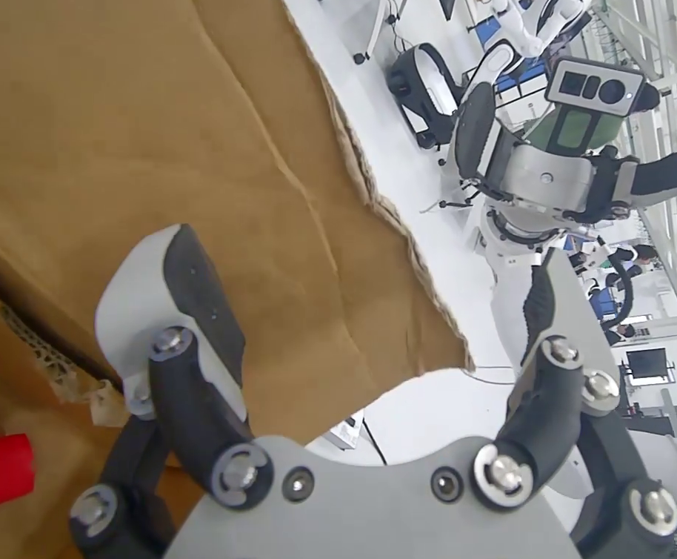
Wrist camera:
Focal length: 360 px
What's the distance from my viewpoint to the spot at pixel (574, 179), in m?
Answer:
0.21
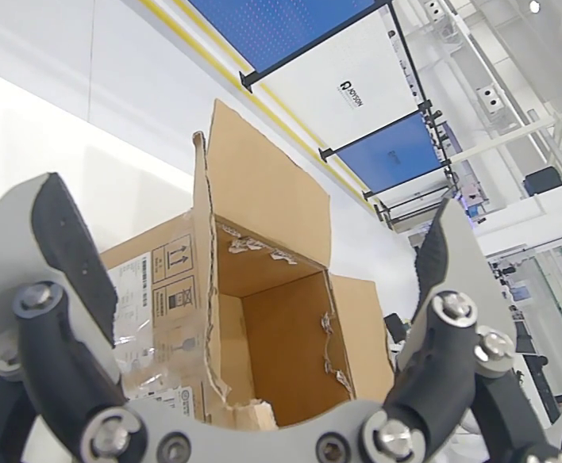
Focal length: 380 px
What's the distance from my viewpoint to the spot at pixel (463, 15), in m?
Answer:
7.89
